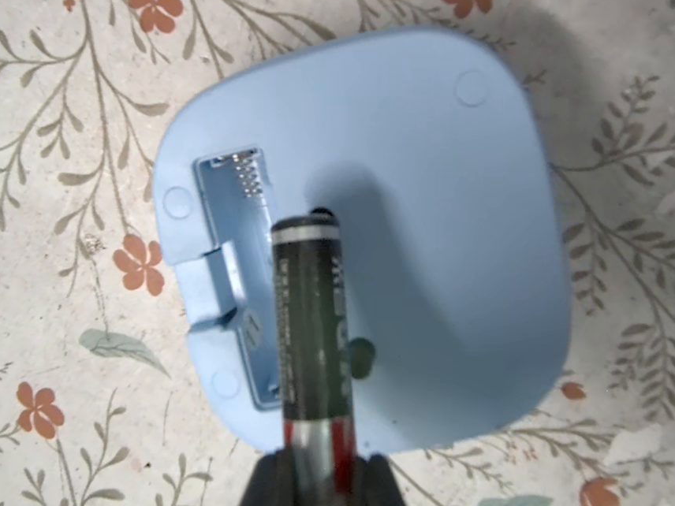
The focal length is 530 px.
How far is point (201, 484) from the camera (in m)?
0.181
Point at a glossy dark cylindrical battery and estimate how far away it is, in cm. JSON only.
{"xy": [310, 314], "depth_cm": 9.1}
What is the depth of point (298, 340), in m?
0.091
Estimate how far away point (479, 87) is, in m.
0.113
